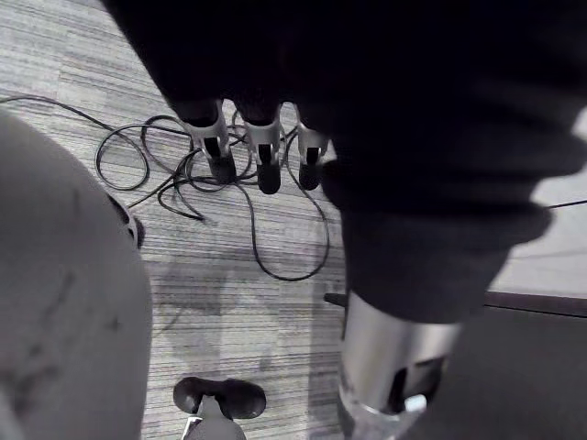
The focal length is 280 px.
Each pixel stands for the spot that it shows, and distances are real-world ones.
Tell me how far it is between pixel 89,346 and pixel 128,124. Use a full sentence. The distance separating pixel 89,346 and pixel 128,124 is roughly 57.7 cm.
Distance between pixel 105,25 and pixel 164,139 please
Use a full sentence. The estimated distance from pixel 164,139 to pixel 105,25 is 25.5 cm.
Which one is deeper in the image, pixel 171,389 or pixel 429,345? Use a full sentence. Of the pair pixel 429,345 and pixel 171,389, the one farther out is pixel 171,389.
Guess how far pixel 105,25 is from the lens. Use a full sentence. The z-distance from the camera to pixel 105,25 is 56.1 cm.
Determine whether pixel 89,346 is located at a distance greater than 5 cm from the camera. yep
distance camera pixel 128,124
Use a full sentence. Relative to the camera, pixel 128,124 sits at a depth of 56.2 cm.
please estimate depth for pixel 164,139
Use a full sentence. Pixel 164,139 sits 58.9 cm from the camera.
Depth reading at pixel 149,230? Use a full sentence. The camera sees pixel 149,230 at a depth of 57.0 cm.
